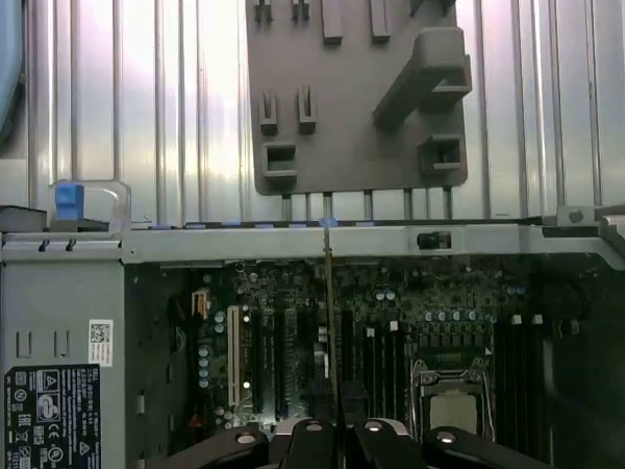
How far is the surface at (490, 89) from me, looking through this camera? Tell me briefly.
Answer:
Approximately 418 mm.
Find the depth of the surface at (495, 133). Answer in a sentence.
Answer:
That's 416 mm.
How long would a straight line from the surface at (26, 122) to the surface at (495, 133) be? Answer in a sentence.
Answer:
My estimate is 454 mm.
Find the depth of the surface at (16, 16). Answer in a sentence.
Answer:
It's roughly 359 mm from the lens.
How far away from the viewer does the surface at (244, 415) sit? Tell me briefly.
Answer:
Maybe 364 mm.
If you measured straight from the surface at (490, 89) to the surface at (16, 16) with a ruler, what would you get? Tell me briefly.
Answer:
Close to 446 mm.
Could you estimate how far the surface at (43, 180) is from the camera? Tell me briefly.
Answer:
Roughly 383 mm.
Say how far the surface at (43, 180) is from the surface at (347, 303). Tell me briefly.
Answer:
About 307 mm apart.
